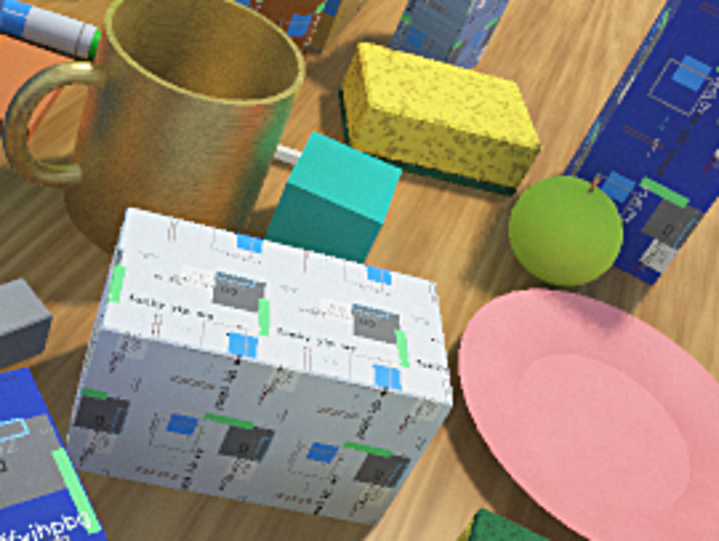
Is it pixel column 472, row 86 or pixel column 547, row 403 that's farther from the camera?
pixel column 472, row 86
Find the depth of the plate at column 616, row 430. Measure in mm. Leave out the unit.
484
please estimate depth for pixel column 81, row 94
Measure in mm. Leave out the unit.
530
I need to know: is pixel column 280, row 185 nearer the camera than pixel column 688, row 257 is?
Yep.
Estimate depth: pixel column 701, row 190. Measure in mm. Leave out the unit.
546
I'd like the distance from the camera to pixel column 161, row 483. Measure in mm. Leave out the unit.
377
